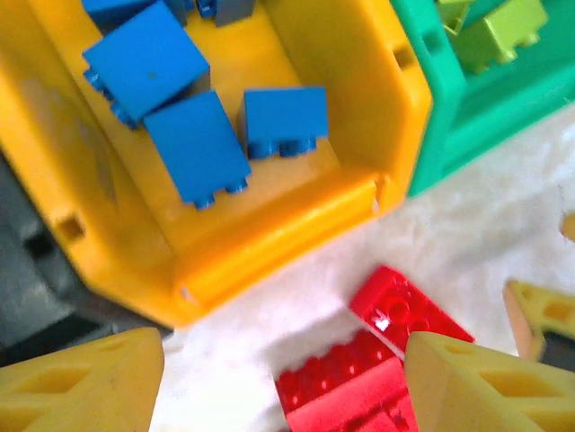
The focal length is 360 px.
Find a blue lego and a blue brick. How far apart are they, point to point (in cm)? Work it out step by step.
Blue lego: at (194, 139), depth ≈ 14.4 cm
Blue brick: at (146, 63), depth ≈ 13.8 cm
Offset across the image ≈ 3.4 cm
Depth offset = 14.4 - 13.8 = 0.6 cm
Total distance = √(offset across the image² + depth offset²) = √(3.4² + 0.6²) = 3.5 cm
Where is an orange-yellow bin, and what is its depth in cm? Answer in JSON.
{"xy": [168, 260], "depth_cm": 15.8}
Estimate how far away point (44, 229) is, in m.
0.10
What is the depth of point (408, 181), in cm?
15.3
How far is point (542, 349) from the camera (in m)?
0.14
